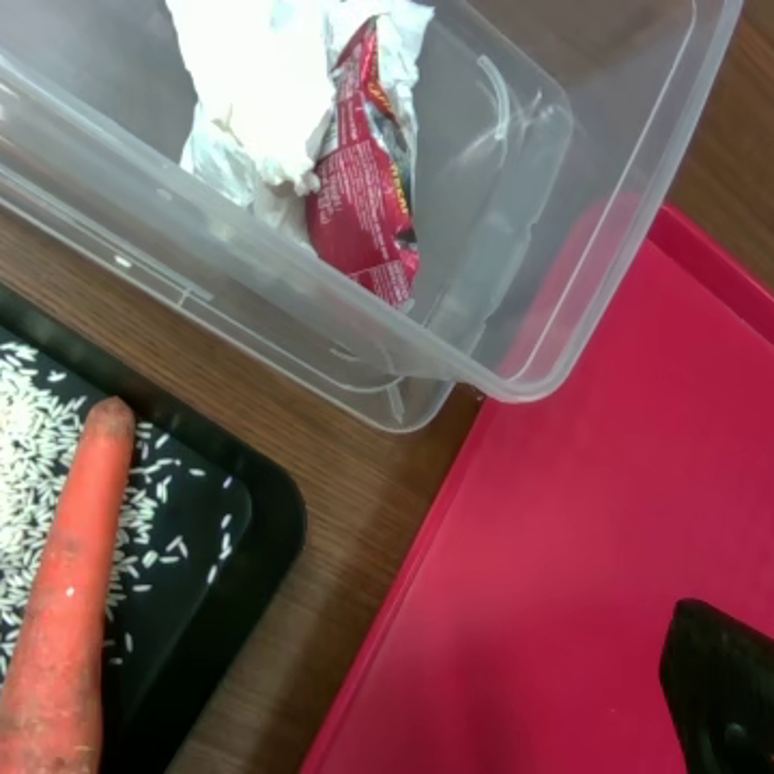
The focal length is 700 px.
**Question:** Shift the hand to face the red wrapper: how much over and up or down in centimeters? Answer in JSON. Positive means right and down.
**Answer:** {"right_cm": 1.1, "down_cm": -1.7}

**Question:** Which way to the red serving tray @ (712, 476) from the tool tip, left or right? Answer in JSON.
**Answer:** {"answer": "right"}

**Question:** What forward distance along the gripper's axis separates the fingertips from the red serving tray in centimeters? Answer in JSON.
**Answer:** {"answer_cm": 24.2}

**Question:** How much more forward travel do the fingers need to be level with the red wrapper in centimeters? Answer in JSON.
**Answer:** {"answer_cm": 17.9}

